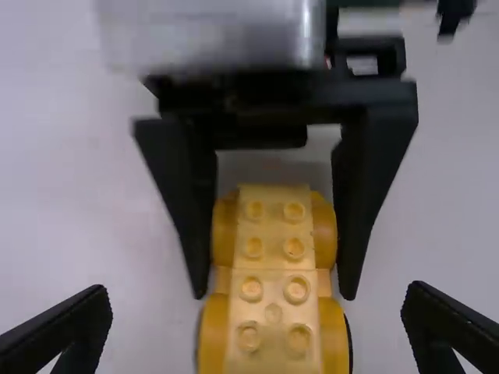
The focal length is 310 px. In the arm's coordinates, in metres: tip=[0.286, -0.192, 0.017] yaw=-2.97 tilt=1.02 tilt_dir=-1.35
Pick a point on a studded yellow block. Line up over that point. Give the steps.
Studded yellow block: pixel (273, 319)
Where the gripper would land: (262, 311)
Offset right in the image ≈ 0.004 m
Offset up in the image ≈ -0.003 m
Image right, in the arm's axes = (cos(yaw), sin(yaw)) = (cos(-2.97), sin(-2.97)) = (-0.985, -0.171)
Image up, in the arm's axes = (-sin(yaw), cos(yaw)) = (0.171, -0.985)
Move = offset right × image right + offset up × image up = 0.004 × (-0.985, -0.171) + (-0.003) × (0.171, -0.985) = (-0.004, 0.002) m
New position = tip + move = (0.286, -0.192) + (-0.004, 0.002) = (0.282, -0.190) m
Length of the move = √((-0.004)² + 0.002²) = 0.004 m
Lined up to begin with (within 0.02 m)? 0.004 < 0.02, so yes
